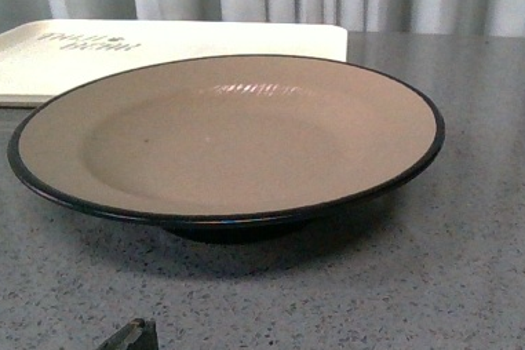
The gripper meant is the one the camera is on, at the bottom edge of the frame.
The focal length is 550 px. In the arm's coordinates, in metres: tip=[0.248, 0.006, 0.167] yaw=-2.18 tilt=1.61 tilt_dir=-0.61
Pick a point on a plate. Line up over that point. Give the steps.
Plate: at (229, 138)
Going straight down, the gripper lands: below the image
Error right in the image ≈ -0.071 m
Error up in the image ≈ 0.253 m
Image right, in the arm's axes = (cos(yaw), sin(yaw)) = (cos(-2.18), sin(-2.18)) = (-0.572, -0.820)
Image up, in the arm's axes = (-sin(yaw), cos(yaw)) = (0.820, -0.572)
Move = error right × image right + error up × image up = -0.071 × (-0.572, -0.820) + 0.253 × (0.820, -0.572) = (0.248, -0.086) m
Goal = tip + move = (0.248, 0.006) + (0.248, -0.086) = (0.496, -0.080) m
Length of the move = √(0.248² + (-0.086)²) = 0.262 m
Lined up before the move (within 0.02 m)? 0.262 ≥ 0.02, so no
